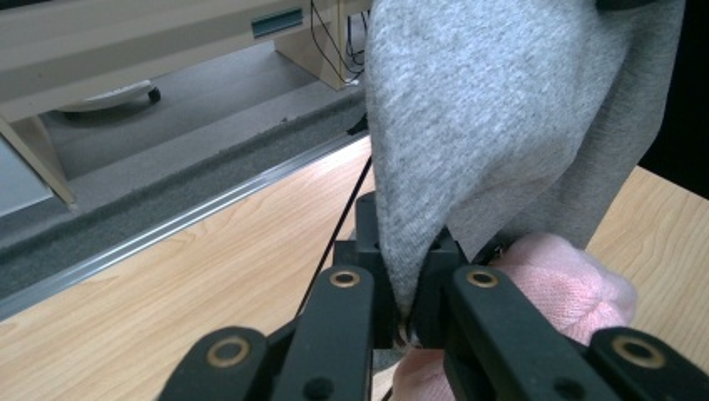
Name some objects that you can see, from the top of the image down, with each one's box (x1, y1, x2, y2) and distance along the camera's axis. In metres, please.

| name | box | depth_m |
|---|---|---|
| beige desk | [0, 0, 371, 204] | 0.969 |
| beige desk | [0, 140, 709, 401] | 0.324 |
| pink cloth | [393, 234, 637, 401] | 0.137 |

